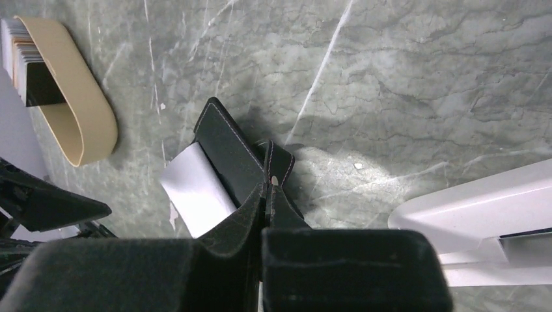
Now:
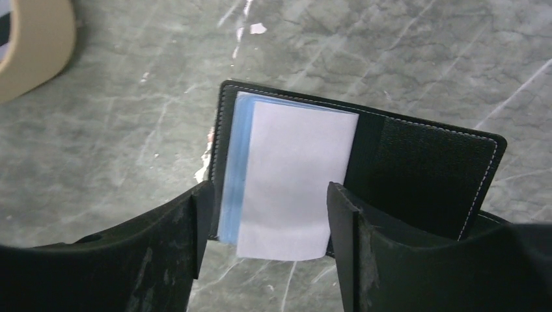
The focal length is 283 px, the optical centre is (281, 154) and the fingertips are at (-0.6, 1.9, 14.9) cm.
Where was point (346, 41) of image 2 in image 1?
[194, 104]
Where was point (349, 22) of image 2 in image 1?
[192, 92]
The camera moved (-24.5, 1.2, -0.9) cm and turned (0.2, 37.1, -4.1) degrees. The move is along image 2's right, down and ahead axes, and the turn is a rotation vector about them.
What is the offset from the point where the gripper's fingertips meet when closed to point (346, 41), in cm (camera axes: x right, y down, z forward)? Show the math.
Match in image 1: (194, 104)
Lens distortion: small
With the camera's turn undone = (194, 104) rotated by (-0.2, -37.1, 4.1) degrees = (-102, 55)
Disparity in x = -102 - 346 = -448 px
Pixels from centre = -102 - 281 = -383 px
Depth = (focal length * move right - pixels from centre * move ahead) / disparity = (283 * (-24.5) - (-383) * (-0.9)) / (-448) = (-6933.5 - 344.7) / (-448) = -7278.2 / (-448) = 16.2 cm
Right of the camera = (x - centre x) * depth / focal length = (346 - 281) * 16.2 / 283 = 3.7 cm
Down from the camera = (y - centre y) * depth / focal length = (41 - 154) * 16.2 / 283 = -6.5 cm
Offset = (right, down, depth) - fingertips = (3.7, -6.5, 16.2) - (-0.6, 1.9, 14.9) = (4.3, -8.4, 1.3) cm
Between the fingers? no
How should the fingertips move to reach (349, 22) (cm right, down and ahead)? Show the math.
Match in image 1: (192, 92)
Lens distortion: small
With the camera's turn undone = (192, 92) rotated by (-0.2, -37.1, 4.1) degrees = (-106, 35)
Disparity in x = -106 - 349 = -455 px
Pixels from centre = -106 - 281 = -387 px
Depth = (focal length * move right - pixels from centre * move ahead) / disparity = (283 * (-24.5) - (-387) * (-0.9)) / (-455) = (-6933.5 - 348.3) / (-455) = -7281.8 / (-455) = 16.0 cm
Right of the camera = (x - centre x) * depth / focal length = (349 - 281) * 16.0 / 283 = 3.8 cm
Down from the camera = (y - centre y) * depth / focal length = (22 - 154) * 16.0 / 283 = -7.5 cm
Offset = (right, down, depth) - fingertips = (3.8, -7.5, 16.0) - (-0.6, 1.9, 14.9) = (4.4, -9.4, 1.1) cm
Between the fingers? no
